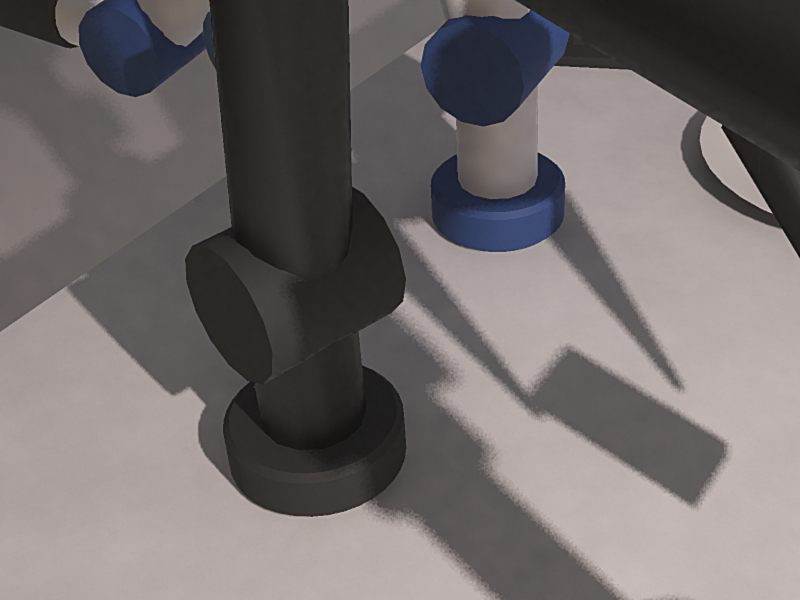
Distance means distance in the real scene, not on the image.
Question: Report the point-to-point distance between point <417, 74> and point <459, 64>.
Answer: Around 30.1 cm.

Question: Looking from the camera, how much further away is point <417, 74> than point <494, 116>?
Answer: Around 28.6 cm.

Question: How far back from the lens is point <518, 152>?
Answer: Around 91.3 cm.

